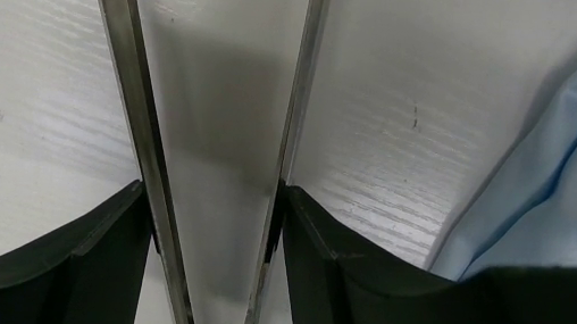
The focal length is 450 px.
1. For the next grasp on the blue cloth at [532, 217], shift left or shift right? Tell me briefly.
For the blue cloth, it's right.
